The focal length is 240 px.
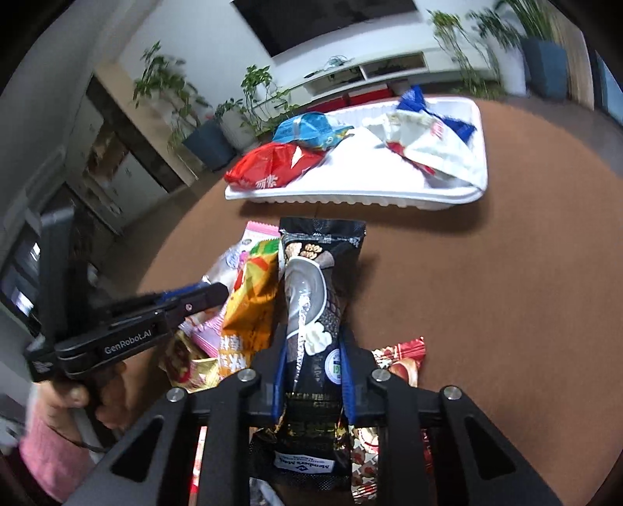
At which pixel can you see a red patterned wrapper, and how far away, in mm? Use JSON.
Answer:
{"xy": [401, 357], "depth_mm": 98}

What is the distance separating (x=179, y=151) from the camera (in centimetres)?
207.9

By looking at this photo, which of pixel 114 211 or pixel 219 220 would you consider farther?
pixel 114 211

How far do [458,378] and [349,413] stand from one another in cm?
5.1

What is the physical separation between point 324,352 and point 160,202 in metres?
3.46

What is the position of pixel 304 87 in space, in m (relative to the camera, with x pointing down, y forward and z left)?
(-1.358, 1.396, 0.057)

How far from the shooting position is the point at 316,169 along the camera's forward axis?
23.0cm

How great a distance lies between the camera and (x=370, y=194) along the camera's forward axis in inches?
5.28

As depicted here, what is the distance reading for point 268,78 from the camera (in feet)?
4.61

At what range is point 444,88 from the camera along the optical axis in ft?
3.79

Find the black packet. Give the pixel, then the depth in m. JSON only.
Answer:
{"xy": [315, 295], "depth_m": 0.108}

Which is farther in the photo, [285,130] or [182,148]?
[182,148]

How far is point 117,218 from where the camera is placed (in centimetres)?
311.6

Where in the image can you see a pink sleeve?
(42, 447)

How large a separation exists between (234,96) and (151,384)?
2.23 meters

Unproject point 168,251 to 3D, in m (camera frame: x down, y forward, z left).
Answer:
(-0.031, 0.367, 0.256)

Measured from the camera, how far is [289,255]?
0.397ft

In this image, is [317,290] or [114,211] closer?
[317,290]

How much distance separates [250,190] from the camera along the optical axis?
0.23m

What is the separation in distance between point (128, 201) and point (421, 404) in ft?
13.36
